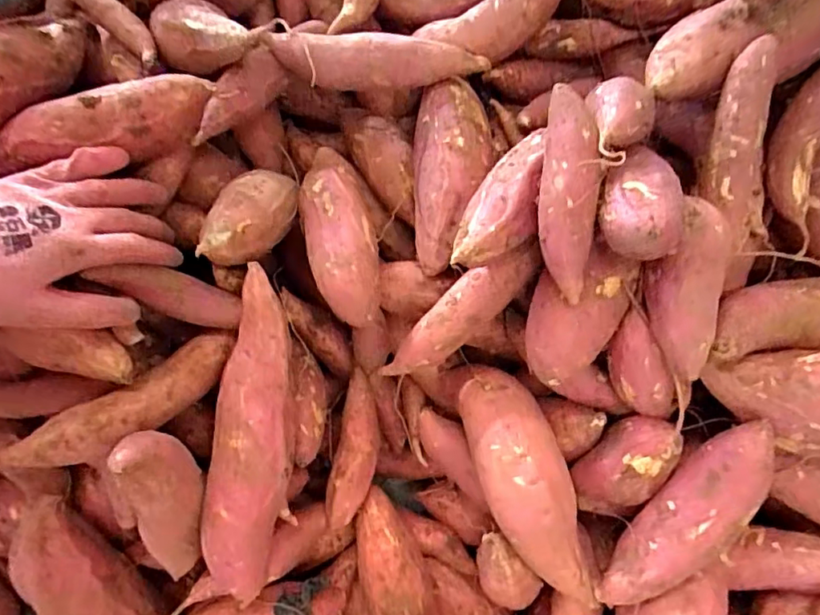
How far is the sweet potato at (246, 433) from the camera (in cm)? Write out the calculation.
Edges: (263, 267), (220, 591)
True size: about 23.8 cm
Apparent size = sqrt((263 - 220)^2 + (591 - 267)^2) = 327 px
Focal length: about 550 px
Distance = focal length * true size / apparent size = 550 * 23.8 / 327 = 40.0 cm
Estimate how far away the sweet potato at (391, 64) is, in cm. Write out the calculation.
Edges: (278, 62), (490, 62)
True size: about 16.8 cm
Apparent size = 490 - 278 = 212 px
Distance = focal length * true size / apparent size = 550 * 16.8 / 212 = 43.6 cm
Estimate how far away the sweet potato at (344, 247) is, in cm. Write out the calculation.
Edges: (328, 166), (356, 327)
True size: about 12.4 cm
Apparent size = sqrt((356 - 328)^2 + (327 - 166)^2) = 163 px
Distance = focal length * true size / apparent size = 550 * 12.4 / 163 = 41.8 cm
